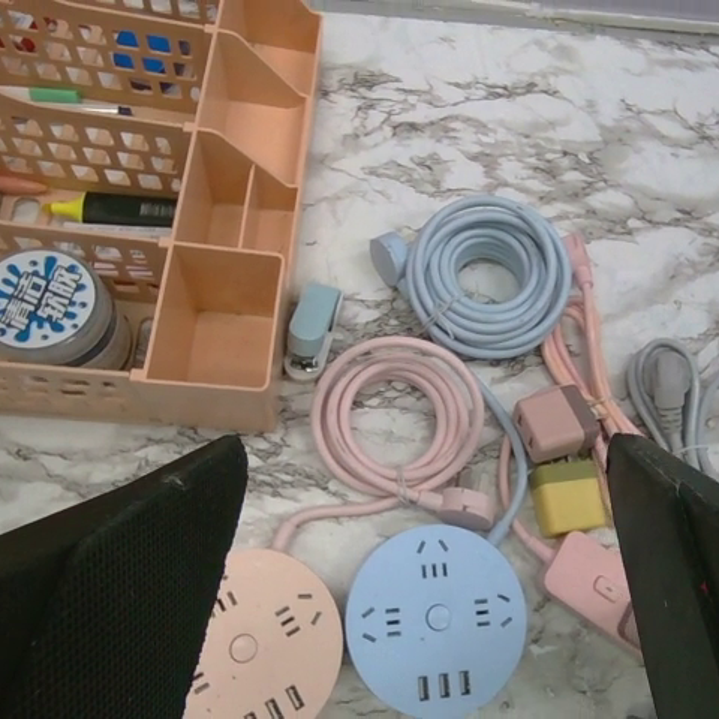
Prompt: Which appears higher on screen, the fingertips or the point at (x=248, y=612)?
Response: The fingertips.

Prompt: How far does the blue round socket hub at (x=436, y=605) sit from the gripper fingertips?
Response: Approx. 26.1 cm.

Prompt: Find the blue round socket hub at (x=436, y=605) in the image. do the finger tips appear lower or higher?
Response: Higher.

